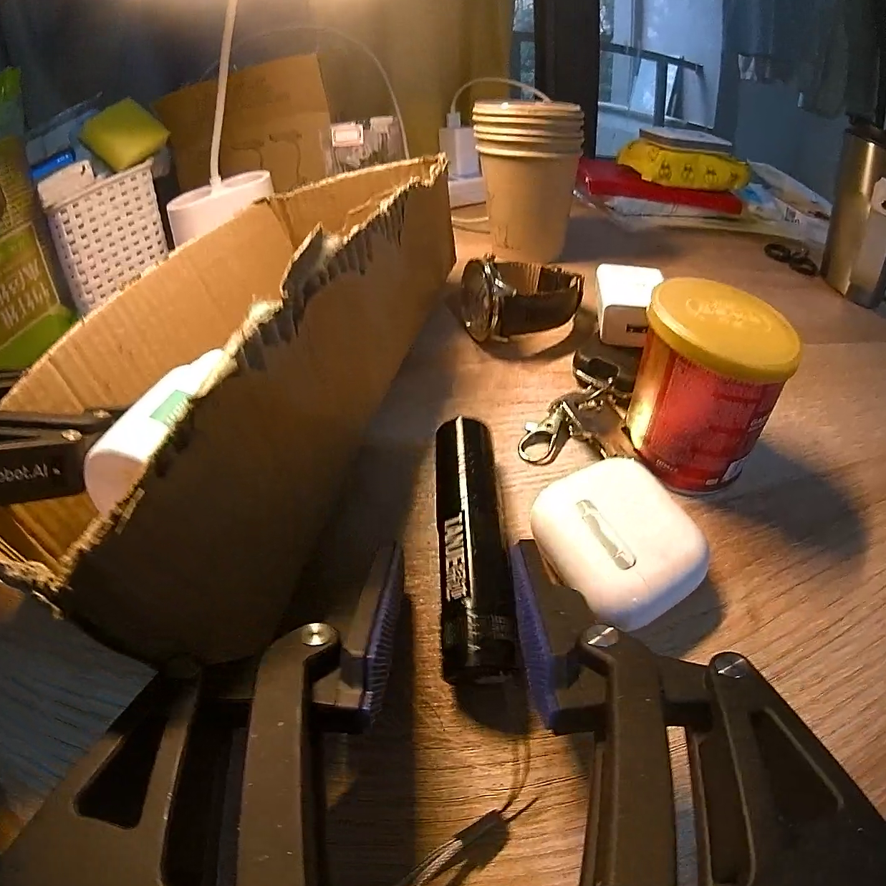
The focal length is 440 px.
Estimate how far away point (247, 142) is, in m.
0.286
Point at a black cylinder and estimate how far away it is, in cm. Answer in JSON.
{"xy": [466, 483], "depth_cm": 12.7}
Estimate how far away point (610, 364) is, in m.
0.177
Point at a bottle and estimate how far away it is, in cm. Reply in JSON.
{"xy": [133, 440], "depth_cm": 10.0}
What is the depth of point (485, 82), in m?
0.351
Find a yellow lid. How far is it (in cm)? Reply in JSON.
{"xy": [725, 328], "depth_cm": 11.5}
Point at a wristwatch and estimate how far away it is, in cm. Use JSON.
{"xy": [520, 304], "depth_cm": 19.4}
